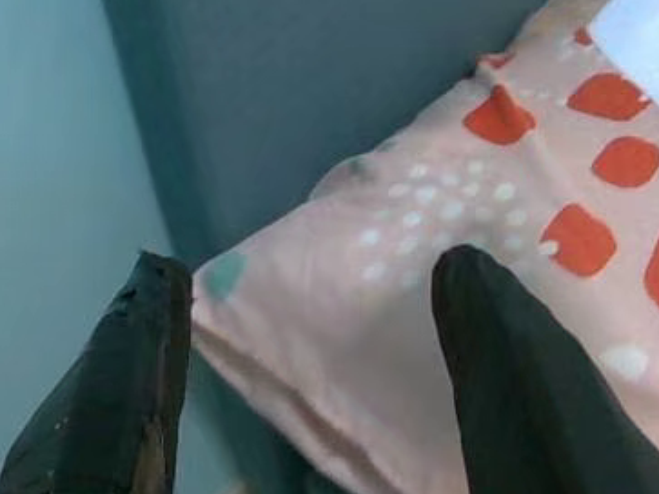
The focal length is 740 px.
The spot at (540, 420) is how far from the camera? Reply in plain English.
Roughly 77 mm.
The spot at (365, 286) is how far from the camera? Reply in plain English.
Roughly 474 mm.
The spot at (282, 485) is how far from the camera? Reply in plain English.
Roughly 794 mm.
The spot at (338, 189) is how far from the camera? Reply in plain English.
Roughly 561 mm.
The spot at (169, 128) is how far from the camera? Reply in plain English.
Roughly 525 mm.
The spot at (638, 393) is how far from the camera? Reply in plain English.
Roughly 411 mm.
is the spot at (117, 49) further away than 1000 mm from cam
Nope.
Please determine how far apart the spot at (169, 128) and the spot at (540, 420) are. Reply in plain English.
Just about 480 mm.
